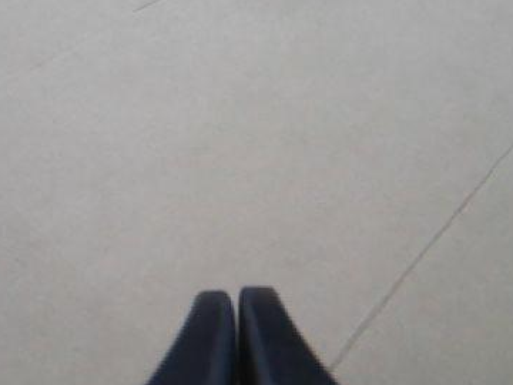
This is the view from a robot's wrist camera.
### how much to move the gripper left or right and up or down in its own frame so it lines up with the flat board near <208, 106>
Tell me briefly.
It's 1.0 centimeters left and 2.6 centimeters down.

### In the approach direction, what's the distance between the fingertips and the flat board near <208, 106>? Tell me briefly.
22.7 centimeters ahead.

